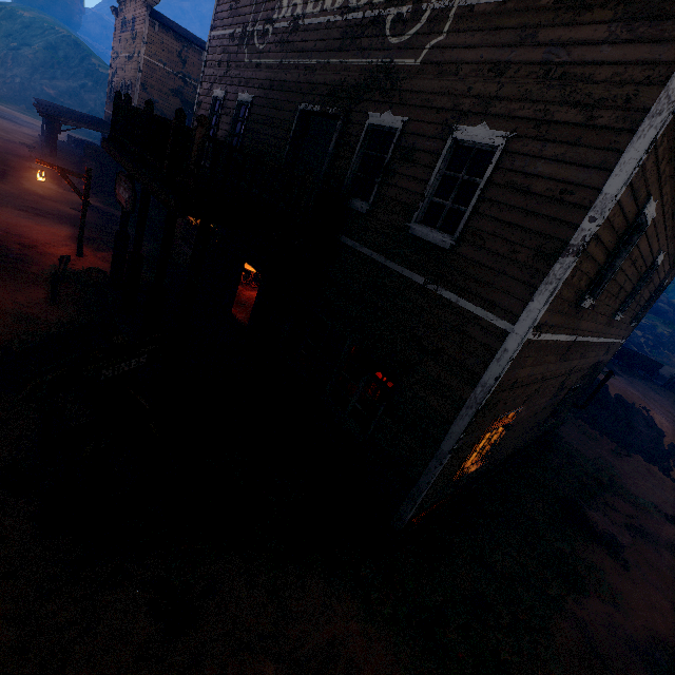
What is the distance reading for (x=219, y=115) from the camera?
11.1 m

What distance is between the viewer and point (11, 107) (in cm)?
4675

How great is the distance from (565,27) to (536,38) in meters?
0.34

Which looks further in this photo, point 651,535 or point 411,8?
point 651,535

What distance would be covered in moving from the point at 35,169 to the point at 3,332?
20.9 m

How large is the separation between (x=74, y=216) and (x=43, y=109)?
11553mm

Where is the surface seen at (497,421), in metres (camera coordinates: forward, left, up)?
(6.71, -3.18, -1.67)

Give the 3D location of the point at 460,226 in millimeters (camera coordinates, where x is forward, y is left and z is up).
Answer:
(5164, -1880, 1703)

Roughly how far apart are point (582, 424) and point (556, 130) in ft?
59.8

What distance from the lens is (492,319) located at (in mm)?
4840

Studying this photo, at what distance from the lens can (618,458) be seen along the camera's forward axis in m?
16.0

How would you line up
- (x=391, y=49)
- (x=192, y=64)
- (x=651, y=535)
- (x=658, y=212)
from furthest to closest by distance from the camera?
1. (x=192, y=64)
2. (x=651, y=535)
3. (x=391, y=49)
4. (x=658, y=212)

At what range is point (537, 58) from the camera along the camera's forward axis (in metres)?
4.48

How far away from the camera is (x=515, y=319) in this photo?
4637mm

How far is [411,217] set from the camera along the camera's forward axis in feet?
19.1

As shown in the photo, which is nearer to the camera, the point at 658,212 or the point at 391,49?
the point at 658,212

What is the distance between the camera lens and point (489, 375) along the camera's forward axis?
4.84 meters

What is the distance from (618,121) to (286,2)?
889 cm

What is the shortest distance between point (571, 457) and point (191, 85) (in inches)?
1241

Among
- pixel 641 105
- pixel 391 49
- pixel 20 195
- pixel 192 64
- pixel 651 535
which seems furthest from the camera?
pixel 192 64

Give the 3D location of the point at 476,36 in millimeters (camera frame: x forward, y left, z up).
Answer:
(5078, -2087, 4531)

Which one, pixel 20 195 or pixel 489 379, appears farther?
pixel 20 195

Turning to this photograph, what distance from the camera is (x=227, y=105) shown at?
35.4 feet
